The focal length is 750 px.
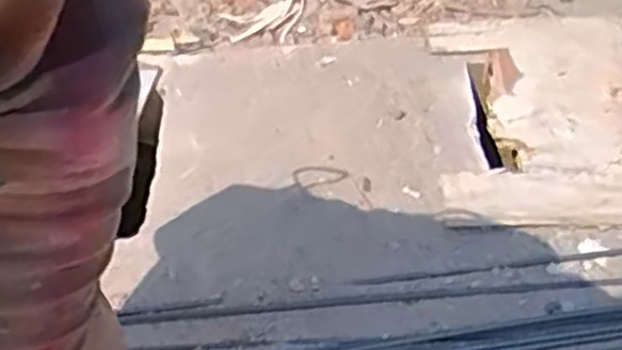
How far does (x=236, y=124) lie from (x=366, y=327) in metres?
0.468

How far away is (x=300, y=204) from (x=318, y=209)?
0.108 ft

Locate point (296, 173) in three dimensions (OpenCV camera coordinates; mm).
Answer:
(-22, -2, 1223)

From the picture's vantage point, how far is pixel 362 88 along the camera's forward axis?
4.371 ft

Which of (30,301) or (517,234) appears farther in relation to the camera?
(517,234)

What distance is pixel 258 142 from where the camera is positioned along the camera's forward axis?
50.50 inches

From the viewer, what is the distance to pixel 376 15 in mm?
1474

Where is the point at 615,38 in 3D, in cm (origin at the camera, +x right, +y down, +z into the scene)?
(53.2, -23.9, 128.9)

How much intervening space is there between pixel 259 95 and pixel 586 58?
0.575 meters

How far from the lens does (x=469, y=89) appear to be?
1.300 metres

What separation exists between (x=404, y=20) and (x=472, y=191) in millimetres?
447

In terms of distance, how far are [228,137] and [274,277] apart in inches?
12.28

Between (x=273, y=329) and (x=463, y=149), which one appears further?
(x=463, y=149)

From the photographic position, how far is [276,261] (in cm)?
110.1

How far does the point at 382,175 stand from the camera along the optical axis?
1.197m

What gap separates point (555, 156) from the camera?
3.846 feet

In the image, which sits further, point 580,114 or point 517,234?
point 580,114

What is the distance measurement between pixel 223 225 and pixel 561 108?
590 millimetres

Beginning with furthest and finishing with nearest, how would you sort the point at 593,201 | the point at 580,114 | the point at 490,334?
1. the point at 580,114
2. the point at 593,201
3. the point at 490,334

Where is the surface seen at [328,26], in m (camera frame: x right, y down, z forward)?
(0.036, -0.283, 1.472)

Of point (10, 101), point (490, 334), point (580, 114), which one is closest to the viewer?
point (10, 101)

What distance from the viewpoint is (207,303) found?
3.552 feet

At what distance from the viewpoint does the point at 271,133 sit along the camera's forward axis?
1.292m
